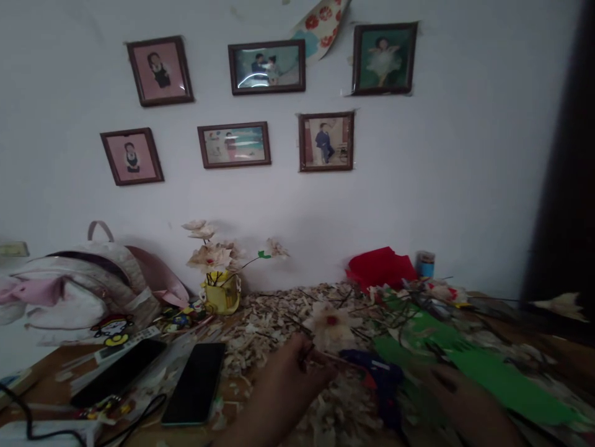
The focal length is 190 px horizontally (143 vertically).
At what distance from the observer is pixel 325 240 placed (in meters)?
0.647

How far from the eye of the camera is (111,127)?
49.0 centimetres

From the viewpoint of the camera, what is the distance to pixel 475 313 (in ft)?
2.008

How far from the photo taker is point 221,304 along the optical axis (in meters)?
0.538

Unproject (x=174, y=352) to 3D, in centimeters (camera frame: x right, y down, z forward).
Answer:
(-27.8, 38.6, 40.5)

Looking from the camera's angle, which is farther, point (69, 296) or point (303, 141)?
point (303, 141)

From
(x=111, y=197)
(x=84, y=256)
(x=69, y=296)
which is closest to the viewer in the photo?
(x=69, y=296)

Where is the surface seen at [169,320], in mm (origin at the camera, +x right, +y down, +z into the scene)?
(-354, 357, 490)

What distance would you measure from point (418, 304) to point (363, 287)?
0.147 metres

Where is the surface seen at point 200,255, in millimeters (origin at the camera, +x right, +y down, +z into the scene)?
(-190, 83, 355)

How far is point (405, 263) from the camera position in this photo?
69.0 cm

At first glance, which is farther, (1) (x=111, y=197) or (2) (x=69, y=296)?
(1) (x=111, y=197)

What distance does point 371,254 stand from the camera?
0.670 metres

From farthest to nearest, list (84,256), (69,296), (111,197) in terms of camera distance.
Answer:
1. (111,197)
2. (84,256)
3. (69,296)

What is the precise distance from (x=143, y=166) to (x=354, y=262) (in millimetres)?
764

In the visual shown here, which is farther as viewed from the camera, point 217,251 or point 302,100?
point 302,100

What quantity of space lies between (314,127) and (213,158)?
312mm

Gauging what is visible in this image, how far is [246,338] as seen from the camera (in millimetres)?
449

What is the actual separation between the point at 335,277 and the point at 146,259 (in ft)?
2.107

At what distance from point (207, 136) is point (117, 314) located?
64.8 cm

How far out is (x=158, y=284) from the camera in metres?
0.616

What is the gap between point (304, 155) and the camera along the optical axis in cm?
57.0

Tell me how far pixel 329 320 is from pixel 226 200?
49.3 centimetres
